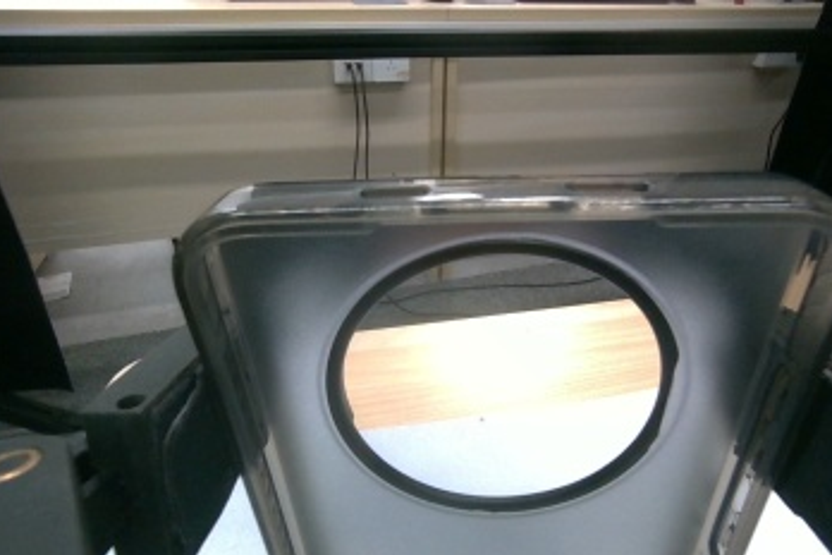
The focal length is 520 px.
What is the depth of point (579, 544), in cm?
8.5
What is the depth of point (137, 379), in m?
0.07
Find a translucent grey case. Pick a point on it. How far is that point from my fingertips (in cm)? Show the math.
Where the fingertips would meet: at (488, 316), depth ≈ 11.2 cm
Translucent grey case: at (732, 252), depth ≈ 6.2 cm
Forward = object depth − fingertip depth = 6.2 − 11.2 = -5.0 cm
Right of the fingertips ≈ 2.4 cm
Down from the fingertips ≈ -1.1 cm
Distance = √(forward² + right² + down²) = √((-5.0)² + 2.4² + (-1.1)²) = 5.7 cm
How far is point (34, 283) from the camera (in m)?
0.90
